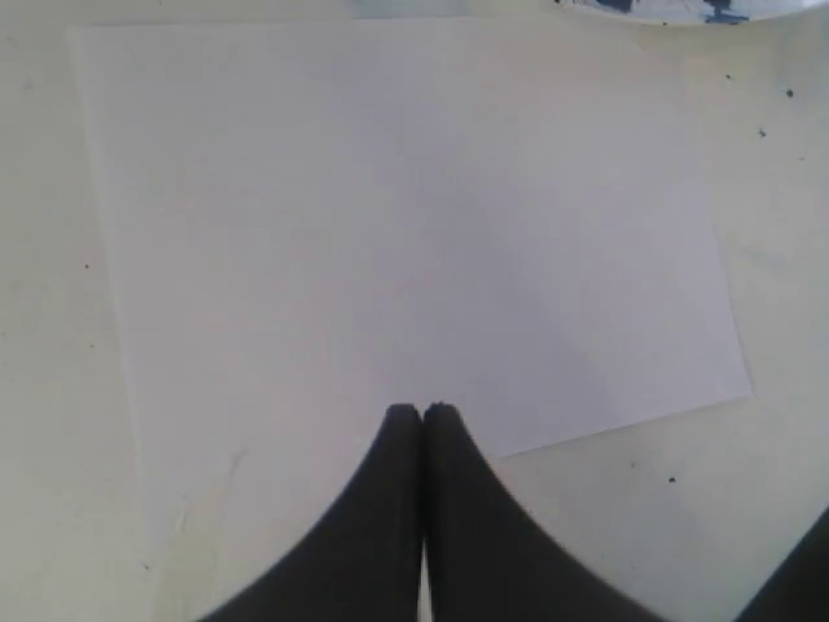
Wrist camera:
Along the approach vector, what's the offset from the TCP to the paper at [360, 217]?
18.5 centimetres
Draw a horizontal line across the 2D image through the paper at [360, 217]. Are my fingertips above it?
No
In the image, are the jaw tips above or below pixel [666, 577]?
Above
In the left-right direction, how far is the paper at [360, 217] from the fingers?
Left: 2.5 centimetres
